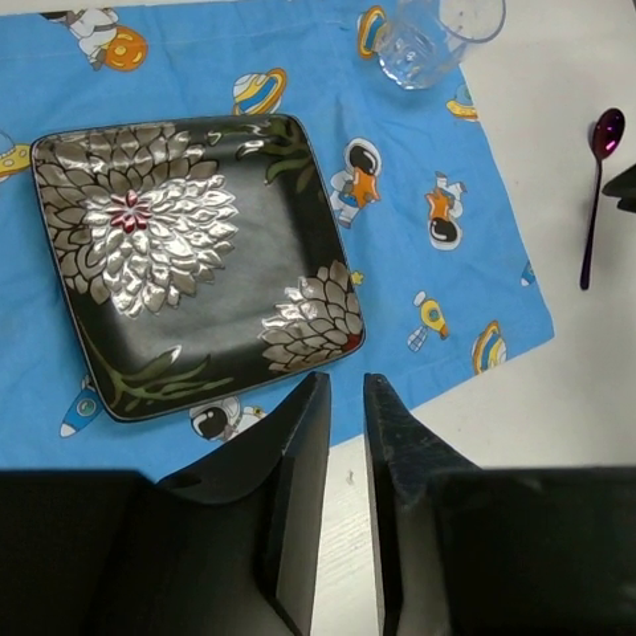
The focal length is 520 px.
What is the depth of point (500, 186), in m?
0.51
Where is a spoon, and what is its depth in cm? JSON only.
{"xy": [608, 129], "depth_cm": 56.2}
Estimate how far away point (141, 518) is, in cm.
3.7
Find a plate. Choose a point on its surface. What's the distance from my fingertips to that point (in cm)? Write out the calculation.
Where the fingertips would meet: at (343, 382), depth ~ 14.9 cm
Plate: at (196, 248), depth ~ 36.9 cm
Ahead = object depth - fingertip depth = 36.9 - 14.9 = 22.0 cm
Right of the fingertips ~ -11.3 cm
Down from the fingertips ~ -7.1 cm
Distance = sqrt(ahead**2 + right**2 + down**2) = sqrt(22.0**2 + (-11.3)**2 + (-7.1)**2) = 25.7 cm
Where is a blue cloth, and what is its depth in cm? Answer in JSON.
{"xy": [453, 305], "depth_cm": 46.3}
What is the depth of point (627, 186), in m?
0.50
